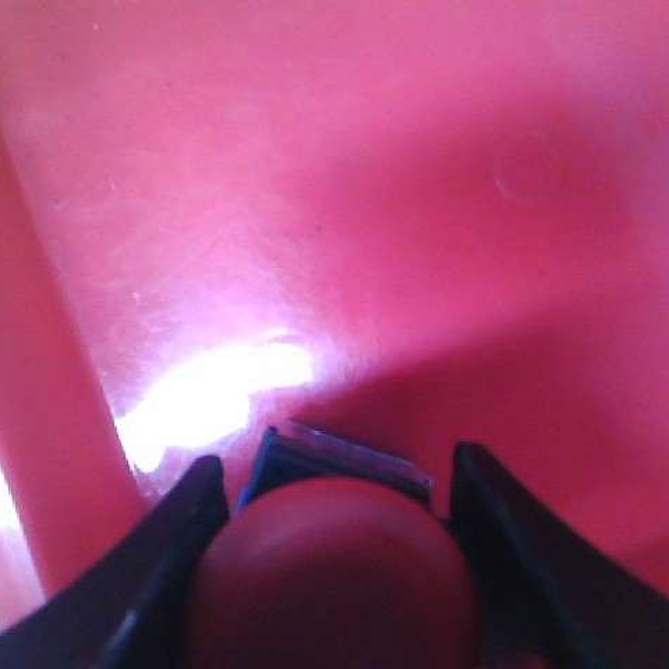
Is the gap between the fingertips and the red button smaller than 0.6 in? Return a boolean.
false
